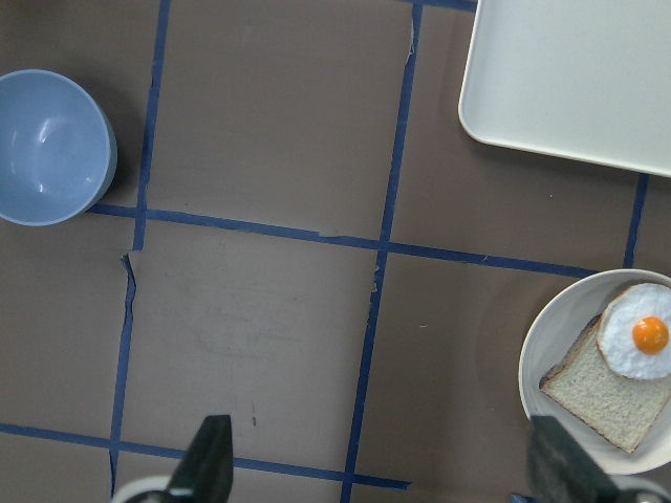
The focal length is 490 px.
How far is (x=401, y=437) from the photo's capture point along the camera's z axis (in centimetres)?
49.2

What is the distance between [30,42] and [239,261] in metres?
0.293

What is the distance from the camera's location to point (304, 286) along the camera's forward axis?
48.3 cm

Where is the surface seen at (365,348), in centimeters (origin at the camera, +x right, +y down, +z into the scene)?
(2.7, 9.5, 48.6)

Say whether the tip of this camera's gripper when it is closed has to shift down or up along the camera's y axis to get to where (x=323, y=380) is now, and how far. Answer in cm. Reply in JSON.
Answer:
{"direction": "down", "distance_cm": 7.1}

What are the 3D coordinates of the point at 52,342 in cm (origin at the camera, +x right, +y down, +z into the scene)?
(-28.7, 8.9, 48.9)

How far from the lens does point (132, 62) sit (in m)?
0.470

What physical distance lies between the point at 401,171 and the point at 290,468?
1.047 ft

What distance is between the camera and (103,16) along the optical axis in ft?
1.533

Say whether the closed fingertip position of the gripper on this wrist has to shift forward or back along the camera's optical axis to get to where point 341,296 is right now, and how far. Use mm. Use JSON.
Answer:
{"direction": "forward", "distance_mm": 323}

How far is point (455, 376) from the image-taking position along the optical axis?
48.7cm

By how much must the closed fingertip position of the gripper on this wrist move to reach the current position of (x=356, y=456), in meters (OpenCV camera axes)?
(0.006, 0.149, 0.334)

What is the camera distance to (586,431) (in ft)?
1.573

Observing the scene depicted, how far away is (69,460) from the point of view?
497 mm

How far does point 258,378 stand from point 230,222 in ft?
0.522

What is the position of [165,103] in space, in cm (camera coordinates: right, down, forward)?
(-16.8, -14.6, 47.2)

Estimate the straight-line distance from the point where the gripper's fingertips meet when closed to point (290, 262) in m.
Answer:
0.330

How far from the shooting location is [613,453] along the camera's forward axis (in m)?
0.475

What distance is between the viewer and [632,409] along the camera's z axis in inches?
18.44

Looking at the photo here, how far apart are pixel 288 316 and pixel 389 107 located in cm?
22.8

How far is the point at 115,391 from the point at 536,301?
16.98 inches

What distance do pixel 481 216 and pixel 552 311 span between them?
0.112m

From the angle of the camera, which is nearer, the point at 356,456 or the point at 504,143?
the point at 504,143

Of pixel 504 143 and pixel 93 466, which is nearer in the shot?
pixel 504 143
